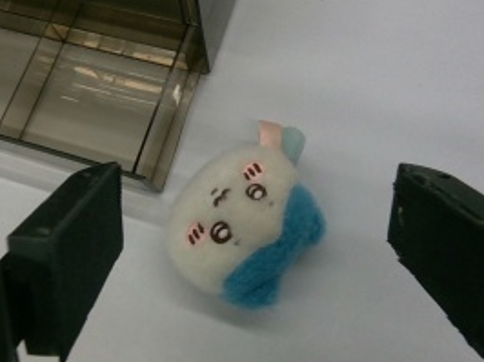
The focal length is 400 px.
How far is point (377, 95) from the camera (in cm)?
19.5
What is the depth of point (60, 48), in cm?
21.2
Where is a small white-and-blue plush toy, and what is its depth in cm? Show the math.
Pixel: (248, 219)
Edges: (199, 173), (304, 250)
Span in the image = √((304 − 199)² + (250 − 173)²) = 130 px
Physical span ≈ 5.0 cm
Depth = focal length × physical span / span in the image = 400 × 5.0 / 130 = 15.4 cm
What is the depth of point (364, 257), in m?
0.171
